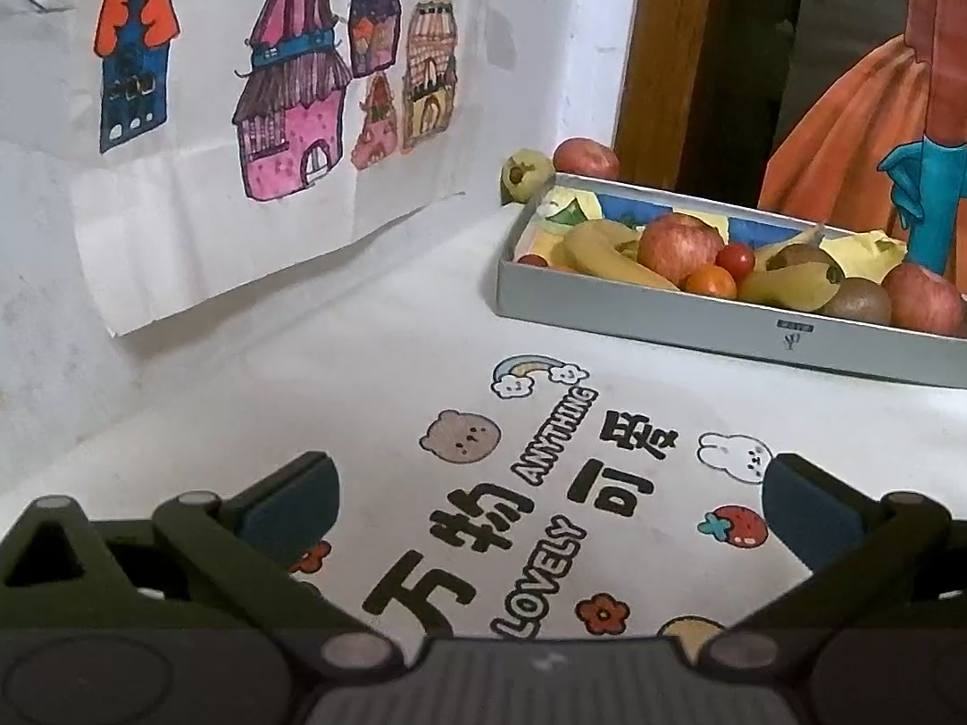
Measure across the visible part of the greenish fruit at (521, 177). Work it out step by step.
True span ≈ 5.8 cm
Endpoints: (501, 196), (545, 155)
Span in the image = √((545 - 501)² + (196 - 155)²) = 60 px
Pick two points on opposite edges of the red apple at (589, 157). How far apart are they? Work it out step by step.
True span ≈ 6.8 cm
Endpoints: (553, 152), (619, 162)
Span in the image = √((619 - 553)² + (162 - 152)²) = 67 px
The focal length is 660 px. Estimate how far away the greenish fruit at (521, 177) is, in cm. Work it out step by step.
Depth = focal length · true span / span in the image = 660 · 5.8 / 60 = 63.8 cm
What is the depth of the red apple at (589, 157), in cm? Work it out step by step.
Depth = focal length · true span / span in the image = 660 · 6.8 / 67 = 67.0 cm
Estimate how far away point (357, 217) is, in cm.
38.5
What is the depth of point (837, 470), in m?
0.30
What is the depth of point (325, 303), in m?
0.38
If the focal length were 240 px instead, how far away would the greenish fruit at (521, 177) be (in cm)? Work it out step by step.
Depth = focal length · true span / span in the image = 240 · 5.8 / 60 = 23.2 cm
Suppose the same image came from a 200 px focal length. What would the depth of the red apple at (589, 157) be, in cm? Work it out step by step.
Depth = focal length · true span / span in the image = 200 · 6.8 / 67 = 20.3 cm
